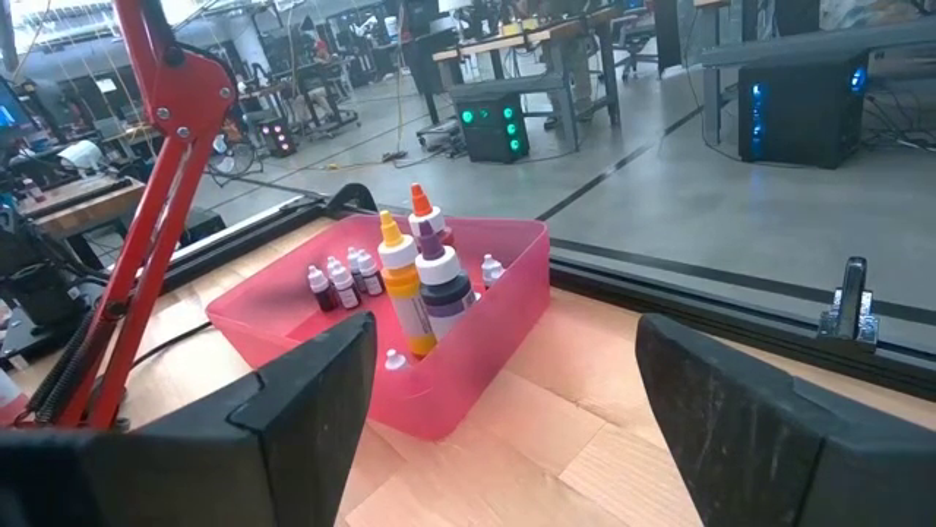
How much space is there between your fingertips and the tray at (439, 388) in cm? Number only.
18.3

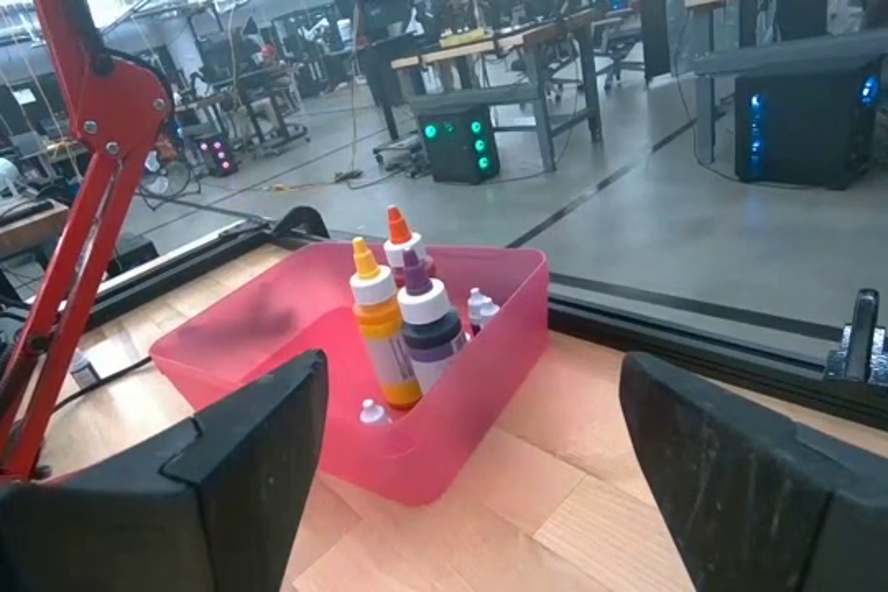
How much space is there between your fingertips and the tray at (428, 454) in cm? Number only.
18.6

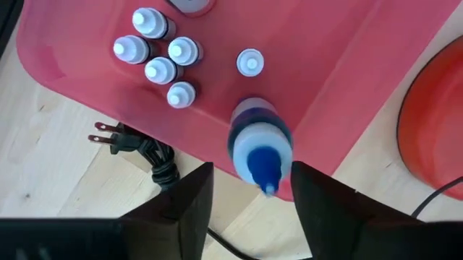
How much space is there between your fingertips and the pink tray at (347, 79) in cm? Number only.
12.9

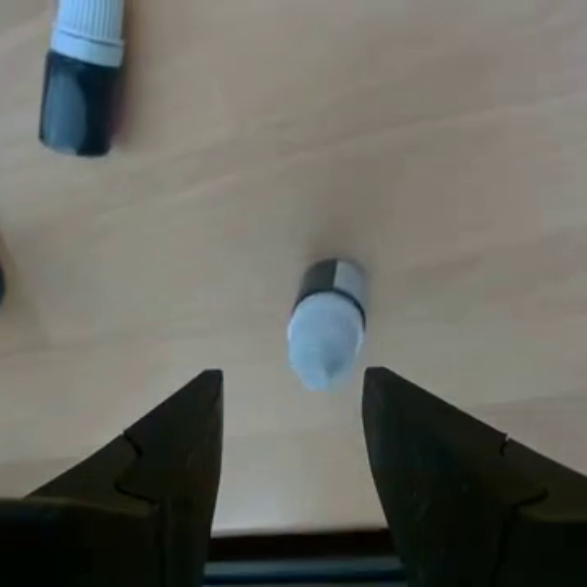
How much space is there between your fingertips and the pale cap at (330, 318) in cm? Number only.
3.0

